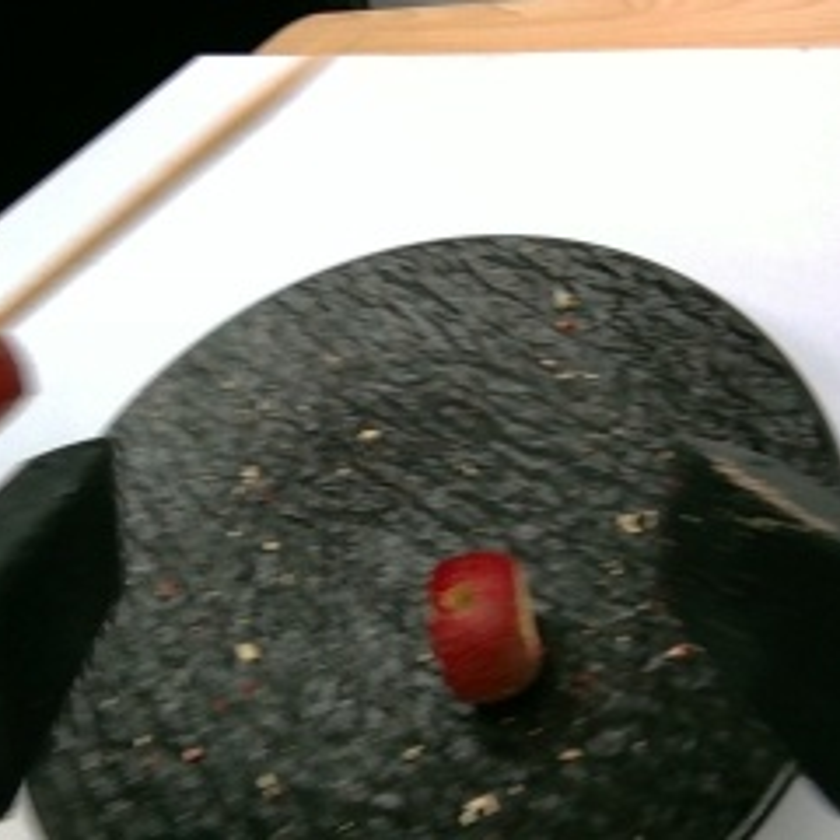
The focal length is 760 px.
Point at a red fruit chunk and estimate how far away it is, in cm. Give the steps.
Location: (477, 617)
Endpoints: (463, 554), (498, 697)
Span in pixels = sqrt((498 - 463)^2 + (697 - 554)^2) = 147 px
Actual span: about 2.8 cm
Depth = focal length * actual span / span in pixels = 760 * 2.8 / 147 = 14.5 cm
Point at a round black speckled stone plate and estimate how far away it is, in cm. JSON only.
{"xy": [432, 411], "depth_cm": 22.0}
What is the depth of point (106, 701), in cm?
19.2
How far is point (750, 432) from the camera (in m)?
0.166
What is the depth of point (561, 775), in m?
0.141
